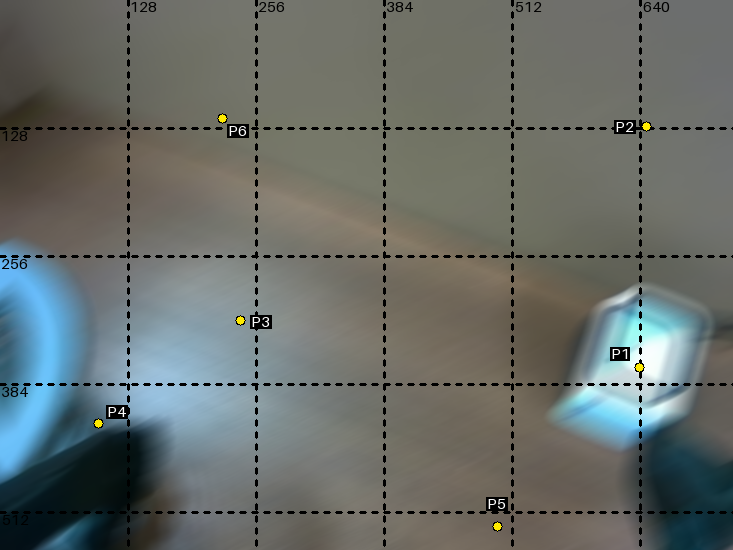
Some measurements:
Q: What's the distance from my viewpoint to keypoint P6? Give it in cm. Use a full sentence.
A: From where the picture was taken, keypoint P6 is about 58.9 cm away.
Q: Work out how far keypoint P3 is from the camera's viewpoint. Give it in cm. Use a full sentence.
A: The picture puts keypoint P3 at a depth of 52.5 cm.
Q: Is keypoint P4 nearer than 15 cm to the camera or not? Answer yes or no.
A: No
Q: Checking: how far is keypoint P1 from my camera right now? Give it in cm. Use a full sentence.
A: From the lens, keypoint P1 is about 44.4 cm away.
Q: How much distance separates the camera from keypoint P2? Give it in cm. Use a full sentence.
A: Looking through the camera, keypoint P2 is about 39.1 cm away.
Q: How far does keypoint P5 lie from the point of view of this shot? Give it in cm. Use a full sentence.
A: The camera's distance to keypoint P5 comes out to 43.2 cm.
